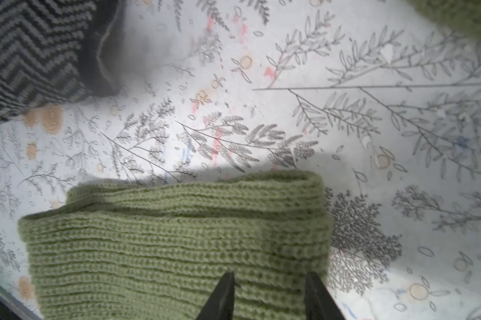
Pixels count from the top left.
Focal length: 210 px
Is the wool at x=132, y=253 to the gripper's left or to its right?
Should be left.
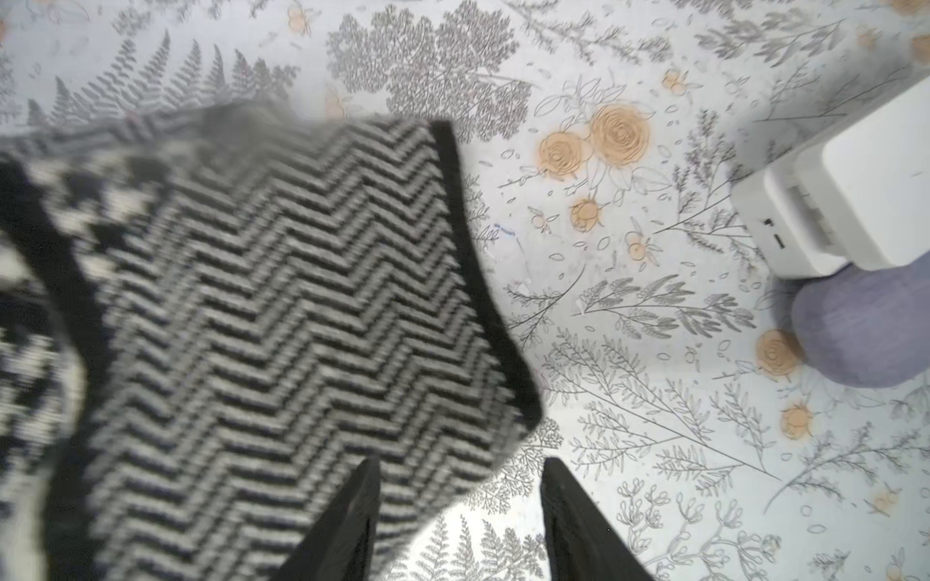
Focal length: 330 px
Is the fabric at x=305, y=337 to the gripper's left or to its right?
Should be left.
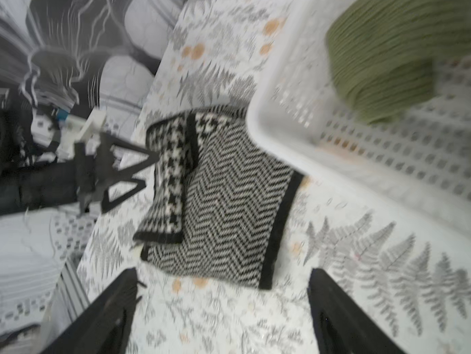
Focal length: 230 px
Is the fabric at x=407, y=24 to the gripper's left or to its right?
Should be right.
